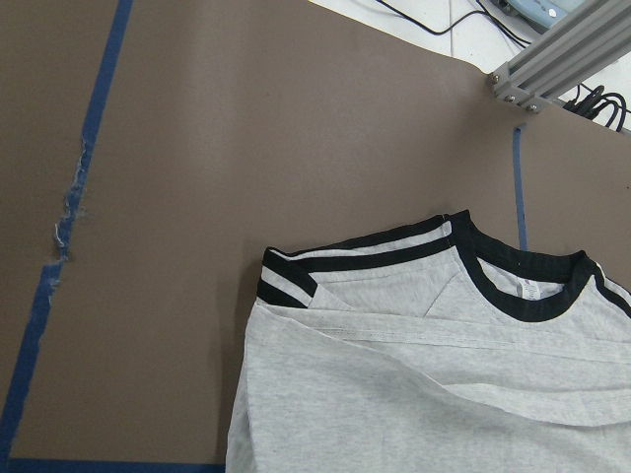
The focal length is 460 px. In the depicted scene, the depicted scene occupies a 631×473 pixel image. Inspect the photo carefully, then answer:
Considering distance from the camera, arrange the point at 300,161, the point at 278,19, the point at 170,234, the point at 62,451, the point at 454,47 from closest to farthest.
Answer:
the point at 62,451 → the point at 170,234 → the point at 300,161 → the point at 278,19 → the point at 454,47

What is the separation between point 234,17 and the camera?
1.293 feet

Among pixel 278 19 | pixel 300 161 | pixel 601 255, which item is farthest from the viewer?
pixel 601 255

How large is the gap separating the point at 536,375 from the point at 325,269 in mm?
222

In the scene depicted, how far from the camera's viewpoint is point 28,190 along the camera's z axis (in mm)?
292

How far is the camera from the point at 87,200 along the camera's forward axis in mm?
304

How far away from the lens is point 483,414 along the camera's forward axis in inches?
14.92

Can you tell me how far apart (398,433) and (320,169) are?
8.51 inches

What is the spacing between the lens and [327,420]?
1.068 feet

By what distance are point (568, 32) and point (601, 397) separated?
0.346m

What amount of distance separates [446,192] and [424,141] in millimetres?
54

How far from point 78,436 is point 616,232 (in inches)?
22.19

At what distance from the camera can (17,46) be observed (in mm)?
314

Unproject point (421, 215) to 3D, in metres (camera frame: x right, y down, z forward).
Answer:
(0.096, -0.022, 0.417)

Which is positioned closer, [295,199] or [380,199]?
[295,199]

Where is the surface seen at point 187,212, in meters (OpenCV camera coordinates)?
(-0.092, -0.019, 0.329)

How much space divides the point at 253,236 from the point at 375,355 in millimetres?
130

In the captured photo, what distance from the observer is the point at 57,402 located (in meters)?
0.266

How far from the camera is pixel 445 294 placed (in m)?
0.396

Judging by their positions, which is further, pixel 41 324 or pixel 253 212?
pixel 253 212

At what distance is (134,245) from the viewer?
308mm

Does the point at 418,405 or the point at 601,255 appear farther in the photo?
the point at 601,255

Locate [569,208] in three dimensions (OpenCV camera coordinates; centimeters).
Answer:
(27.9, -3.4, 50.4)
